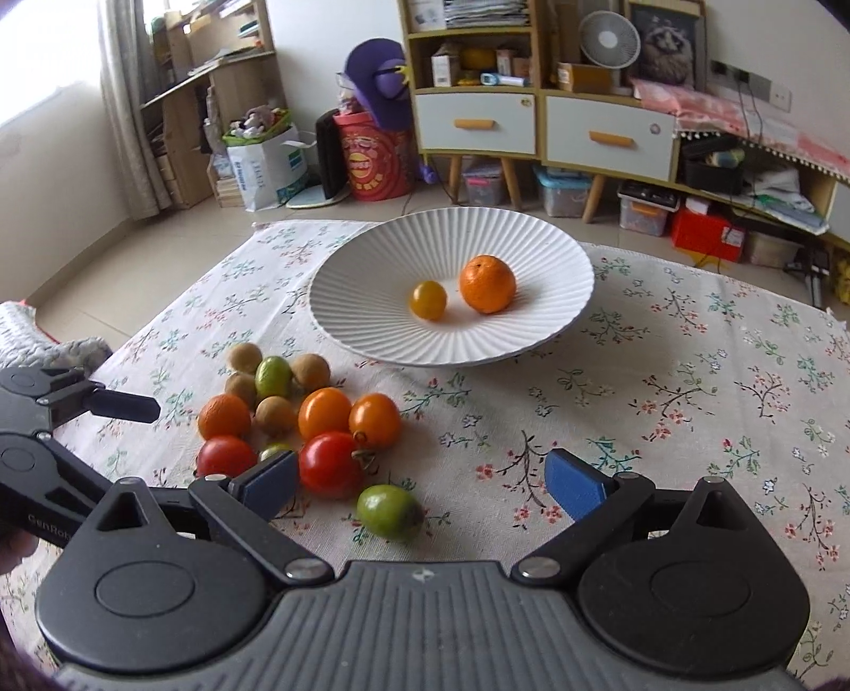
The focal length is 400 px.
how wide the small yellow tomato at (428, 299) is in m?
0.027 metres

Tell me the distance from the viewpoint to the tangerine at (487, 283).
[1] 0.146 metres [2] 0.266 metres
2

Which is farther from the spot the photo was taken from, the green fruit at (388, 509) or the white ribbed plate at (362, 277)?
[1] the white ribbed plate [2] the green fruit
1

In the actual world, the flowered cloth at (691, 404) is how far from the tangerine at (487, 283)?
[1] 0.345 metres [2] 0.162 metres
2

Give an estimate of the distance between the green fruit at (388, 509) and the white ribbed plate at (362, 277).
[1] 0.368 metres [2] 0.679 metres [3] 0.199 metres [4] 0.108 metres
3

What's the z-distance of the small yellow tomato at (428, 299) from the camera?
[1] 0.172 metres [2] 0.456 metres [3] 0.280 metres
3

